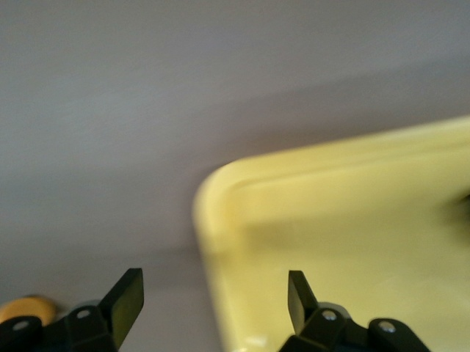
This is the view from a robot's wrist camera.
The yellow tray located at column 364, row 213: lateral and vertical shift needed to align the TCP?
Right by 114 mm, then up by 24 mm
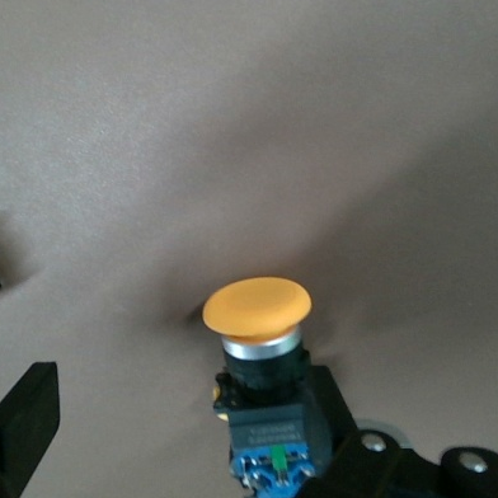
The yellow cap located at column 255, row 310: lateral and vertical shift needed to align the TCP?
Right by 24 mm, then up by 23 mm
